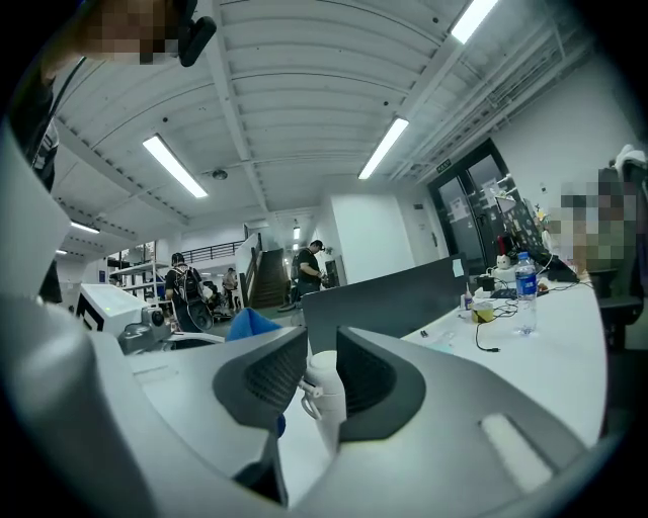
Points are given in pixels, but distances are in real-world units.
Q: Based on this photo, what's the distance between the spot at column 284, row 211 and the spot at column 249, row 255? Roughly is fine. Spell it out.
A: Three hundred ninety-five centimetres.
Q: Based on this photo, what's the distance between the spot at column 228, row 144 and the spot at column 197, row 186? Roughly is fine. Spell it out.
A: Seventy centimetres.
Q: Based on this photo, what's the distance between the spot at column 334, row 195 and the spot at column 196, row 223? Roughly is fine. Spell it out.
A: Three hundred twenty-nine centimetres.
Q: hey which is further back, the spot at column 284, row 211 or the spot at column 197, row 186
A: The spot at column 284, row 211.
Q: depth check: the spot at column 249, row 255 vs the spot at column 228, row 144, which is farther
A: The spot at column 249, row 255.
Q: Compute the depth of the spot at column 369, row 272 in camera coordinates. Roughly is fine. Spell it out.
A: Two hundred fifty-four centimetres.
